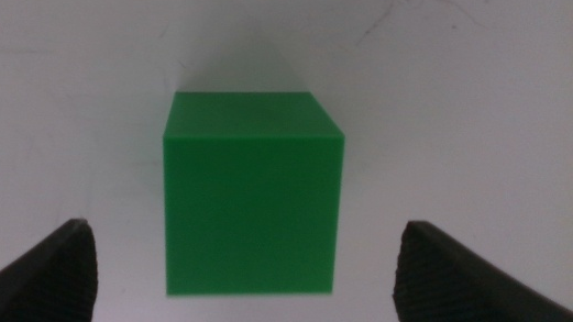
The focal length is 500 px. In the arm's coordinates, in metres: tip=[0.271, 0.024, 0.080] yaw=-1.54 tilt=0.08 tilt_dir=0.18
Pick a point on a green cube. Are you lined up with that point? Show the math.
Green cube: pixel (252, 190)
Going straight down, the gripper lands at: (245, 217)
Gap right in the picture ≈ 0.001 m
Gap up in the picture ≈ 0.008 m
Picture right, in the arm's axes = (cos(yaw), sin(yaw)) = (cos(-1.54), sin(-1.54)) = (0.031, -1.000)
Picture up, in the arm's axes = (-sin(yaw), cos(yaw)) = (1.000, 0.031)
Move = gap right · picture right + gap up · picture up = 0.001 · (0.031, -1.000) + 0.008 · (1.000, 0.031) = (0.008, -0.001) m
Goal = tip + move = (0.271, 0.024) + (0.008, -0.001) = (0.279, 0.023) m
Distance to move = √(0.008² + (-0.001)²) = 0.008 m
Lined up (within 0.02 m)? 0.008 < 0.02, so yes
